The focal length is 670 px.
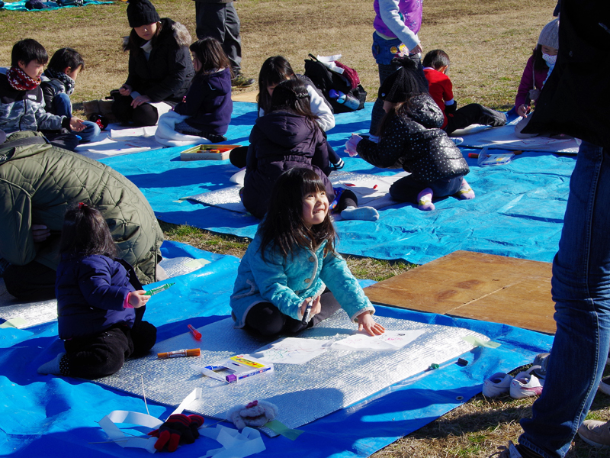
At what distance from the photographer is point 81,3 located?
2007cm

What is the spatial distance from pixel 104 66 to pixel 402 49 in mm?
8074

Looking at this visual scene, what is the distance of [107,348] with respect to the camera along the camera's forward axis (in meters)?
2.74

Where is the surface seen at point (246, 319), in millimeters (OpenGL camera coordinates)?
(-259, -402, -2966)

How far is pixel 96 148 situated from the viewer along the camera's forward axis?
22.8 feet

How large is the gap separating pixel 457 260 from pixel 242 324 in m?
1.44

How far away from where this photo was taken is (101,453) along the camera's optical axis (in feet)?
7.04

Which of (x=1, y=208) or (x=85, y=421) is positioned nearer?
(x=85, y=421)

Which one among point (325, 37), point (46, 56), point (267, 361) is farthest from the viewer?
point (325, 37)

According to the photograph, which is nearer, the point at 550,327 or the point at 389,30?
the point at 550,327

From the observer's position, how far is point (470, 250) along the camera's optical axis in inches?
160

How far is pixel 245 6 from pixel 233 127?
1500 cm

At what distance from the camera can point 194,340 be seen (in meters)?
3.06

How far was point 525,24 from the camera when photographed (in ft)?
54.8

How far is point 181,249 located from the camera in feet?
14.4

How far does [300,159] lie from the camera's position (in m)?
4.70

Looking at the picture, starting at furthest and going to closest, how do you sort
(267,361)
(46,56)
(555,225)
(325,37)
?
(325,37)
(46,56)
(555,225)
(267,361)

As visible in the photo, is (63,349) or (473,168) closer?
(63,349)

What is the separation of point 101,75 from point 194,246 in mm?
8566

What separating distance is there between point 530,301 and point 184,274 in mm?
1949

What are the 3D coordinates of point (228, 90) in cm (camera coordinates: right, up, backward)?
(-79, 142, -685)

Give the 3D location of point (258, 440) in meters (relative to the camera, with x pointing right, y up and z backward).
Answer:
(-0.15, -0.68, -2.14)

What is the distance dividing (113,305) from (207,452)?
84cm
